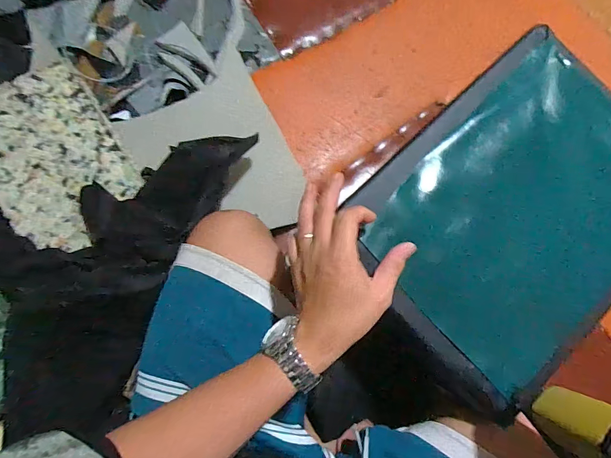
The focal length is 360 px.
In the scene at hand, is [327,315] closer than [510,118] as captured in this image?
Yes

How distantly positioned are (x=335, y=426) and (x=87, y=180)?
1.832 feet

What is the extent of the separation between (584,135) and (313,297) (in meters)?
0.385

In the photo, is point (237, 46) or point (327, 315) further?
point (237, 46)

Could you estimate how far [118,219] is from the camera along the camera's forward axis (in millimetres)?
543

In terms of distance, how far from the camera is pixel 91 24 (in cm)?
70.1

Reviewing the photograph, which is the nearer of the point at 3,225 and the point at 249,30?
the point at 3,225

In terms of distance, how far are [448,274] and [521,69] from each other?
0.272 m

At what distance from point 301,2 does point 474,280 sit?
0.702 metres

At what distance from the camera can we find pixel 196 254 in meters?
0.466

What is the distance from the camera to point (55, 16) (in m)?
0.689

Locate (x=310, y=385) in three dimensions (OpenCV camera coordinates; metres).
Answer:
(0.005, 0.147, 0.338)

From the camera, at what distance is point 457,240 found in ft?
1.370

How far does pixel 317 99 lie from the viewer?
2.437 ft

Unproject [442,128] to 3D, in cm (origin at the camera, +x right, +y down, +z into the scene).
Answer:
(16.8, -12.3, 43.5)

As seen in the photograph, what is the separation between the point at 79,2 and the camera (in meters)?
0.703

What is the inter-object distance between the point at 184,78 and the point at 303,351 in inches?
23.90

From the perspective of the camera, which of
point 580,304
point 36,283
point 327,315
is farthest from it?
point 36,283

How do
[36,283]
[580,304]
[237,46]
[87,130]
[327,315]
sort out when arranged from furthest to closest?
[237,46], [87,130], [36,283], [580,304], [327,315]

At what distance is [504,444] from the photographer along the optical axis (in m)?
0.465

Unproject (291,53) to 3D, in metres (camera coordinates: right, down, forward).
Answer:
(-0.028, -0.373, 0.769)

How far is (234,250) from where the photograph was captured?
0.486 metres

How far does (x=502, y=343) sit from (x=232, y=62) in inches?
26.82
